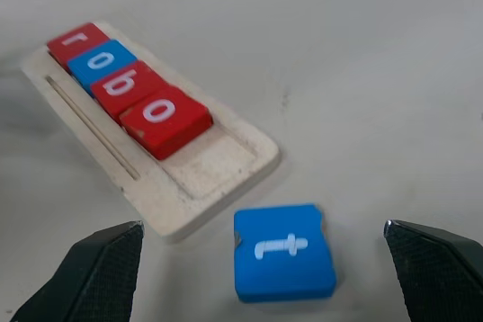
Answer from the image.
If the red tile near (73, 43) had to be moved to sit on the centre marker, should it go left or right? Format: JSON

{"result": "right"}

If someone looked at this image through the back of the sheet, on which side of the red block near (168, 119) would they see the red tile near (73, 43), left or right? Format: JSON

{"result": "right"}

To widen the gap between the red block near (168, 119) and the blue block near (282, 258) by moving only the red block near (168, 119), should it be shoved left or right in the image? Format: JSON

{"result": "left"}

